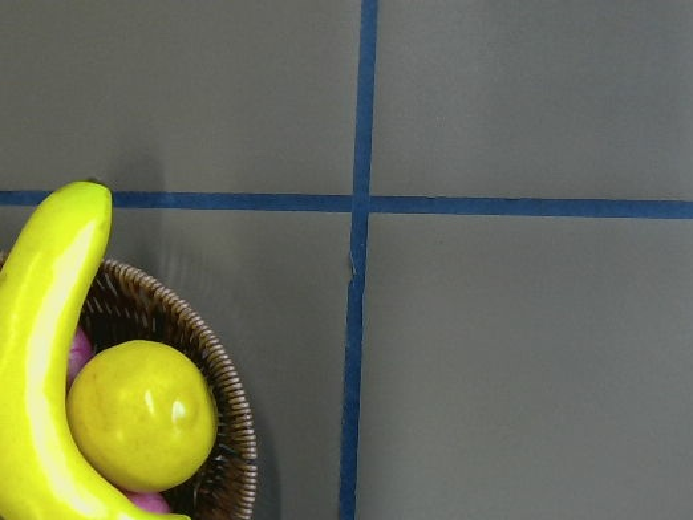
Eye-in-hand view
Is the yellow fruit seen at 142,418 thinner than 10cm in width?
(A) Yes
(B) No

(A) Yes

Would the yellow fruit seen at 142,418 have to shift to the right or to the left to be centred horizontally in the shot?
(A) left
(B) right

(B) right

Please say which way the basket seen at 128,305 must be moved horizontally for it to be centred in this photo.
(A) right
(B) left

(A) right

Is the yellow fruit seen at 142,418 down or up from the basket seen at 128,305, going by the image?
(A) down
(B) up

(A) down

